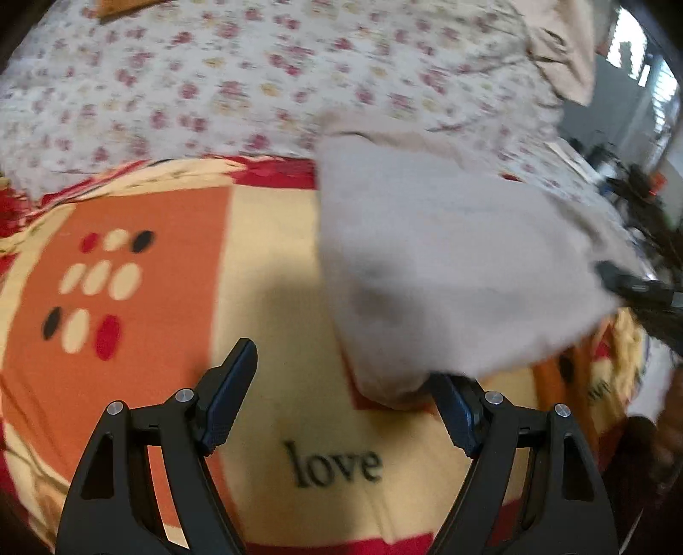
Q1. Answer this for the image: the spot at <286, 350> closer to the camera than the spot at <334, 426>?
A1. No

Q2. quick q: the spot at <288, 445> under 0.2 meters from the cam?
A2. Yes

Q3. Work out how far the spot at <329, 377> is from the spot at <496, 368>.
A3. Somewhere around 0.098 meters.

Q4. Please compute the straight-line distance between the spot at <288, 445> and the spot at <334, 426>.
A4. The distance is about 0.029 meters.

